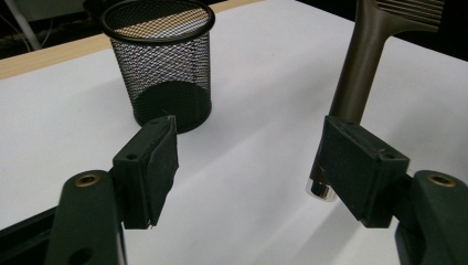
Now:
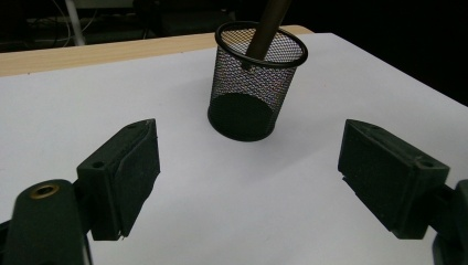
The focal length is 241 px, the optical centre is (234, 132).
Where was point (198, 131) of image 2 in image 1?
[124, 132]
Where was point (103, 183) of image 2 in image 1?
on the gripper
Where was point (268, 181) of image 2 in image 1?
[204, 174]
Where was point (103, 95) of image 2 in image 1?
[14, 112]
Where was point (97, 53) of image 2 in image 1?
[18, 65]
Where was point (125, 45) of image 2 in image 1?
[52, 51]
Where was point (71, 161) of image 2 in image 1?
out of view
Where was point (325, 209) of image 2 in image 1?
[269, 193]
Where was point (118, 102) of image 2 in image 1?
[32, 116]
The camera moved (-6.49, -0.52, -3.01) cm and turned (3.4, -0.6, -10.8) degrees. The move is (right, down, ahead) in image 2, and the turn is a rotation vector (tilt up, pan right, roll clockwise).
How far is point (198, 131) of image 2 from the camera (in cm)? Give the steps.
In image 1: (124, 132)
Lens distortion: small
With the camera's turn undone = (124, 132) rotated by (-3.4, 0.6, 10.8) degrees = (128, 126)
Disparity in x = 128 − 198 = -70 px
Pixels from centre = 128 − 234 = -106 px
Depth = (focal length × move right − pixels from centre × move ahead) / disparity = (241 × (-6.49) − (-106) × (-3.01)) / (-70) = (-1564.09 − 319.06) / (-70) = -1883.15 / (-70) = 26.9 cm
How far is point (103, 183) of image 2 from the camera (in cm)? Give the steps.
In image 1: it moves with the camera, so can't triangulate
Depth by eye ≈ 6.7 cm
